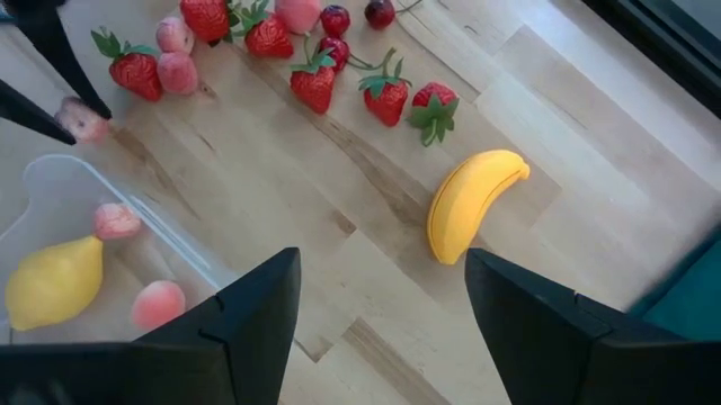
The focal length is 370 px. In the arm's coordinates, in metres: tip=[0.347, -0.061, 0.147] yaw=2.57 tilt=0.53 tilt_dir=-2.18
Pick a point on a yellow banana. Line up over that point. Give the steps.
Yellow banana: pixel (468, 203)
Going straight down, the gripper lands at: (369, 262)
Gap right in the picture ~ 0.064 m
Gap up in the picture ~ 0.039 m
Picture right, in the arm's axes = (cos(yaw), sin(yaw)) = (cos(2.57), sin(2.57)) = (-0.841, 0.541)
Picture up, in the arm's axes = (-sin(yaw), cos(yaw)) = (-0.541, -0.841)
Move = gap right * picture right + gap up * picture up = 0.064 * (-0.841, 0.541) + 0.039 * (-0.541, -0.841) = (-0.075, 0.002) m
Target = tip + move = (0.347, -0.061) + (-0.075, 0.002) = (0.272, -0.059) m
Distance to move = sqrt((-0.075)**2 + 0.002**2) = 0.075 m
Lined up before moving (within 0.02 m)? 0.075 >= 0.02, so no
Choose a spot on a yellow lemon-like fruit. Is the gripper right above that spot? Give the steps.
Yellow lemon-like fruit: pixel (51, 282)
Going straight down, the gripper lands at: (369, 262)
Gap right in the picture ~ -0.188 m
Gap up in the picture ~ -0.011 m
Picture right, in the arm's axes = (cos(yaw), sin(yaw)) = (cos(2.57), sin(2.57)) = (-0.841, 0.541)
Picture up, in the arm's axes = (-sin(yaw), cos(yaw)) = (-0.541, -0.841)
Move = gap right * picture right + gap up * picture up = -0.188 * (-0.841, 0.541) + (-0.011) * (-0.541, -0.841) = (0.164, -0.092) m
Target = tip + move = (0.347, -0.061) + (0.164, -0.092) = (0.511, -0.153) m
Distance to move = sqrt(0.164**2 + (-0.092)**2) = 0.188 m
Lined up (within 0.02 m)? 0.188 >= 0.02, so no
